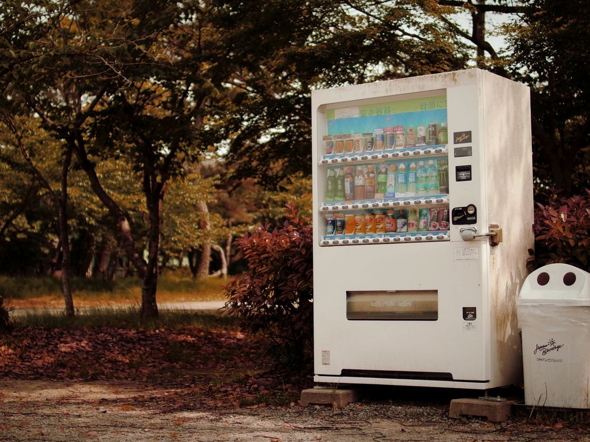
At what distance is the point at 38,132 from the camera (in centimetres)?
2377

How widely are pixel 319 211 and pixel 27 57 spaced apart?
5.59 m

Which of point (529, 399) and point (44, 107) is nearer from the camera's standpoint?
point (529, 399)

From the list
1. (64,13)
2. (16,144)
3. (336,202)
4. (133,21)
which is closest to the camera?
(336,202)

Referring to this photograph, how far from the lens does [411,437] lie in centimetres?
606

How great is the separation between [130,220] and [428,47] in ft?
68.1

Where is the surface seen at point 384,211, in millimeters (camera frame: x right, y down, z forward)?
(878, -97, 7828)

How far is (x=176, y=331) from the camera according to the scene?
556 inches

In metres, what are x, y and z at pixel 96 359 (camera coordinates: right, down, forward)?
(-2.90, 2.03, 11.64)

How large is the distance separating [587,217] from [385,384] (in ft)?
8.07

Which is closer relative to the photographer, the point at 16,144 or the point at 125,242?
the point at 125,242

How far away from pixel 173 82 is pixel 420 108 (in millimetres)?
8552

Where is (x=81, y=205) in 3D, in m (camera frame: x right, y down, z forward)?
(-7.35, -0.54, 27.39)

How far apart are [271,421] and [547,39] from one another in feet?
33.8

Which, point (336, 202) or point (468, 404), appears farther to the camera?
point (336, 202)

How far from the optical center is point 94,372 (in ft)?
35.6

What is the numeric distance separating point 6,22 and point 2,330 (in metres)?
4.68

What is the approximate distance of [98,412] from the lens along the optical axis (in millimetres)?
7379

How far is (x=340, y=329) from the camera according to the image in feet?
25.4

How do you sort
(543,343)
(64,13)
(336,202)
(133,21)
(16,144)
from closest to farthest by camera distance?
(543,343) < (336,202) < (64,13) < (133,21) < (16,144)

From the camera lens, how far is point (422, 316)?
7404mm

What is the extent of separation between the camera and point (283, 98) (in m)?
17.0

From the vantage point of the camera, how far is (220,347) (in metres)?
13.5
